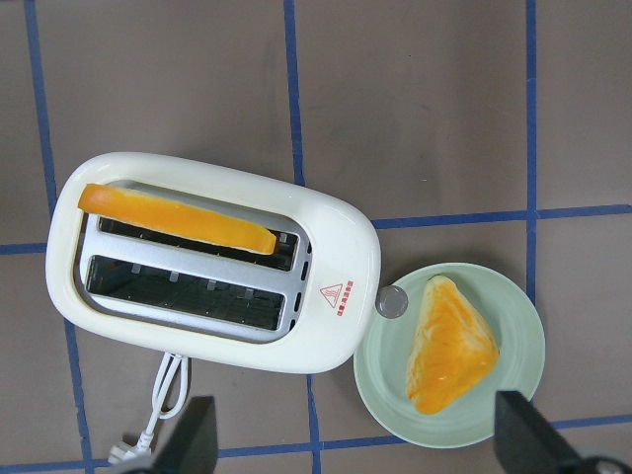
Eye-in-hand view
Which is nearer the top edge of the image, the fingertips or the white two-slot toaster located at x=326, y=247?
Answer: the white two-slot toaster located at x=326, y=247
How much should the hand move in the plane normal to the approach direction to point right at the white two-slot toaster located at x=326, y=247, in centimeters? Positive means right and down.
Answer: (-0.7, -3.8)
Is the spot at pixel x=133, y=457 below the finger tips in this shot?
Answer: yes
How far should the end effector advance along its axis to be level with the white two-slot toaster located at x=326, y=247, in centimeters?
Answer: 15.0
